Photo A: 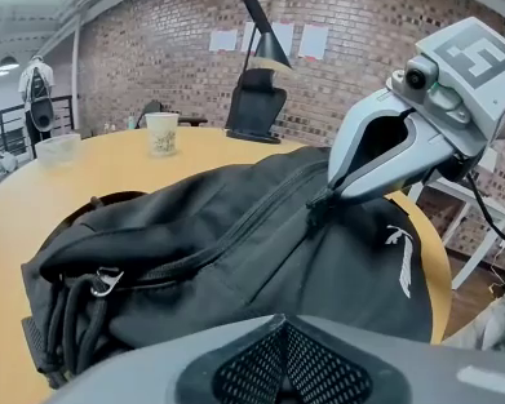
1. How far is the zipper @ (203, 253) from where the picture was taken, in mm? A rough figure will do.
124 millimeters
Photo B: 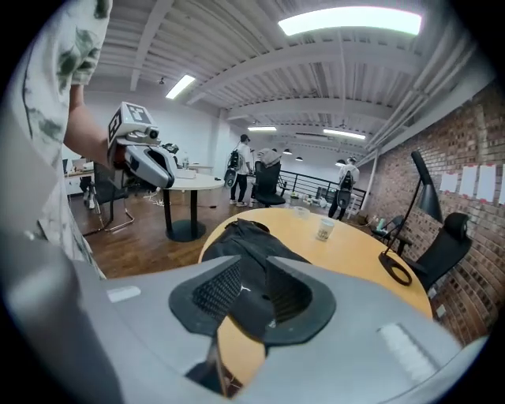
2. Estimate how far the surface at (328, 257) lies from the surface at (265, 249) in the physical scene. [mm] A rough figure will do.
277 millimeters
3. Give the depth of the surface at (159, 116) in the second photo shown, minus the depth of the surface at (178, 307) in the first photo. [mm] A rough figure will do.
2373 millimeters
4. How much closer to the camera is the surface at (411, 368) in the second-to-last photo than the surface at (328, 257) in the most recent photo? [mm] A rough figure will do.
347 millimeters
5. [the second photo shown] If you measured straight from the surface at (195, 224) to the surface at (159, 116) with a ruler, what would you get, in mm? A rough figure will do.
3518 millimeters
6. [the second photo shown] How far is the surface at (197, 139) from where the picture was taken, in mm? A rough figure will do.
3565 millimeters
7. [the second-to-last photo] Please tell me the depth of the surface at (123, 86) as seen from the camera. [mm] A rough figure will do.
2457 millimeters
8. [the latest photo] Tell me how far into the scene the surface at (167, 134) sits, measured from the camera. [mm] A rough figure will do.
2847 millimeters
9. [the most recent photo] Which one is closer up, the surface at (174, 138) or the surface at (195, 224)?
the surface at (195, 224)
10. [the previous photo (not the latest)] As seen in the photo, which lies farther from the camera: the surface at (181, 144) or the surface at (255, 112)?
the surface at (255, 112)
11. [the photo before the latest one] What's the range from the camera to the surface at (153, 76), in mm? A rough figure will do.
2181 millimeters
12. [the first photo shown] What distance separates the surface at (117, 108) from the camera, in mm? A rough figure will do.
2659 millimeters
